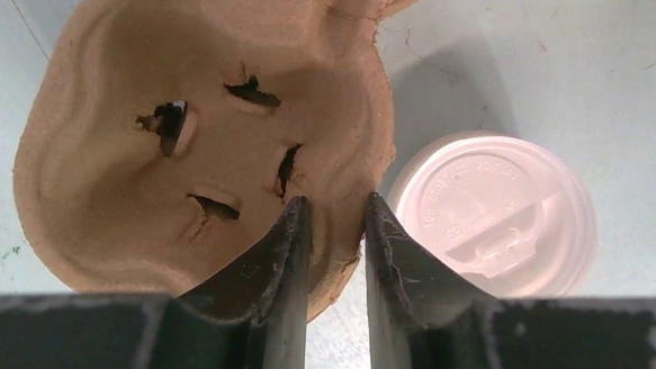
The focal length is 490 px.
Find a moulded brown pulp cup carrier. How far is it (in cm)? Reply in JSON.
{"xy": [213, 108], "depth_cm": 16.7}
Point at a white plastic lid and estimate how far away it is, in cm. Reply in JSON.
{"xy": [488, 200], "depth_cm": 23.3}
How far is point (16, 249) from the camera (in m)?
0.235
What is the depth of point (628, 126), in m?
0.274
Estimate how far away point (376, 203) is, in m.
0.132
